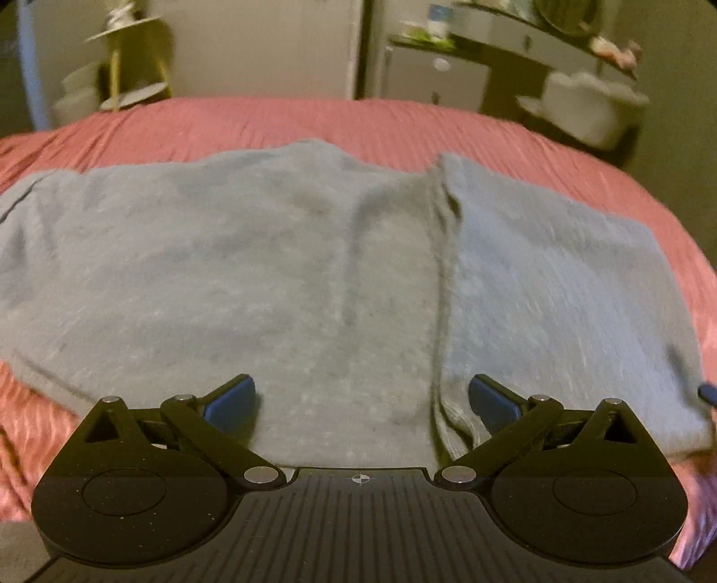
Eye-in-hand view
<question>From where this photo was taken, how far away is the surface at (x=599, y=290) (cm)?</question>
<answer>The camera is 20.6 cm from the surface at (x=599, y=290).</answer>
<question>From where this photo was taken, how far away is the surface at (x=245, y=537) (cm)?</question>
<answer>The camera is 4.3 cm from the surface at (x=245, y=537).</answer>
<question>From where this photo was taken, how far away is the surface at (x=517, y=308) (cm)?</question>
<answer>The camera is 19.2 cm from the surface at (x=517, y=308).</answer>
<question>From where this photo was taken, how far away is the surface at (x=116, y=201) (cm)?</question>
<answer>The camera is 21.6 cm from the surface at (x=116, y=201).</answer>
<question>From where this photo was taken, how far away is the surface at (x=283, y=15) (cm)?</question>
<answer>The camera is 119.2 cm from the surface at (x=283, y=15).</answer>
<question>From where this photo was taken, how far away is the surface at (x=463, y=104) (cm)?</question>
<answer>The camera is 118.5 cm from the surface at (x=463, y=104).</answer>
